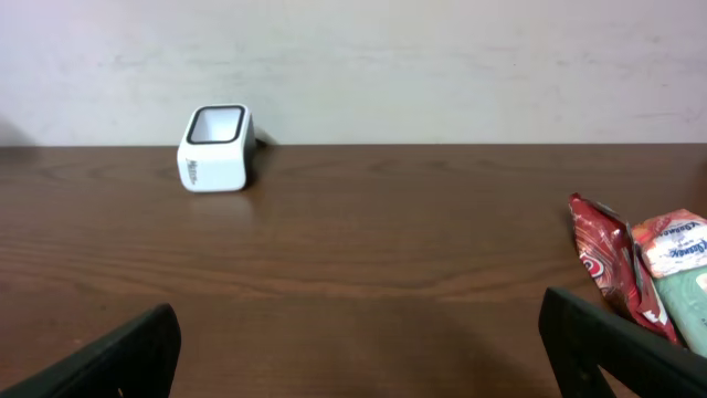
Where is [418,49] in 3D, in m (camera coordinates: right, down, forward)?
(0.100, -0.219, 0.527)

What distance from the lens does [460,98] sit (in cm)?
56.3

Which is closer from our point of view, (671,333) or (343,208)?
(671,333)

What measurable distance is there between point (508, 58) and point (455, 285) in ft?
1.230

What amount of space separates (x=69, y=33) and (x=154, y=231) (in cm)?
37.8

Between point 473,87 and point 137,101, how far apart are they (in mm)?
546

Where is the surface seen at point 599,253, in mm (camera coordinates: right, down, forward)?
(240, 54, 342)

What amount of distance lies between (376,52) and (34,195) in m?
0.522

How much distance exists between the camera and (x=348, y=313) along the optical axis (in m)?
0.307

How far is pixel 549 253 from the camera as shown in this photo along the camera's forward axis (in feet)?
1.194

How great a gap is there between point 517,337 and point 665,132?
525 millimetres

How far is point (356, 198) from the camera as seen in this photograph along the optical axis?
467 mm

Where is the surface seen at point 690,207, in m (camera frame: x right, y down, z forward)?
(0.412, 0.012, 0.429)

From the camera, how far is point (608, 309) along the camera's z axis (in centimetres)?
30.2

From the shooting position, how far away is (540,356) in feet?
0.872

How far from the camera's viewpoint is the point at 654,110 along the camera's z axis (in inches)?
21.95

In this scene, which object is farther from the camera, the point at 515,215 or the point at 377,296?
the point at 515,215

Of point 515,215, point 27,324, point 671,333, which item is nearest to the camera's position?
point 671,333

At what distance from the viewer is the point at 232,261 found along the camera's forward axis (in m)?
0.368

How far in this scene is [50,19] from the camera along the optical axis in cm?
53.5

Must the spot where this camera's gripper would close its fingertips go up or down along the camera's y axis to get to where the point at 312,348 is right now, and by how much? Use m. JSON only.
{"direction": "down", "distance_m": 0.083}

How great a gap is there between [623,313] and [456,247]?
0.486 feet

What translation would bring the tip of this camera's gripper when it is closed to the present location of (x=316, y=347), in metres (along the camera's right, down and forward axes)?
(-0.026, 0.082, 0.184)

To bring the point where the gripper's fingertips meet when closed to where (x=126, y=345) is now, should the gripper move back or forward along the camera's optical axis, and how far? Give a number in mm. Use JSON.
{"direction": "back", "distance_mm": 21}

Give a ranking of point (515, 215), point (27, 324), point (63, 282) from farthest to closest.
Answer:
point (515, 215) → point (63, 282) → point (27, 324)

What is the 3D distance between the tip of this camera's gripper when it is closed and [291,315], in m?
0.227

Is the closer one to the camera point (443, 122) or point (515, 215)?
point (515, 215)
